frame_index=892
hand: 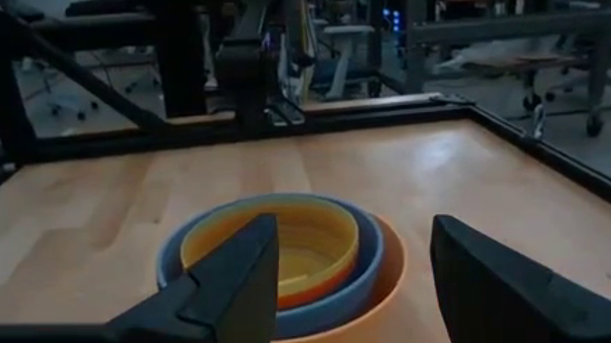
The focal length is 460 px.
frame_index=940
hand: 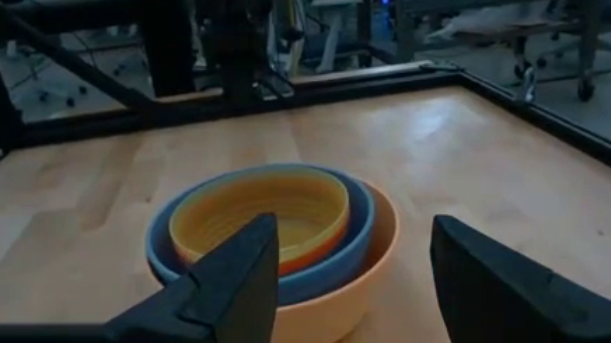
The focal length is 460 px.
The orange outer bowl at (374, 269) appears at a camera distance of 0.257m.
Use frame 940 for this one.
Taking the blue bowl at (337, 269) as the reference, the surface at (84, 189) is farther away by 0.280m.
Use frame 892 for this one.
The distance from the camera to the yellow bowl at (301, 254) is 0.346m.
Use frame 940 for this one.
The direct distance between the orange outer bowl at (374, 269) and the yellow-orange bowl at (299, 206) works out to 0.102m.
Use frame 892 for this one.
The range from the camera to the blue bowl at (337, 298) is 0.249m.
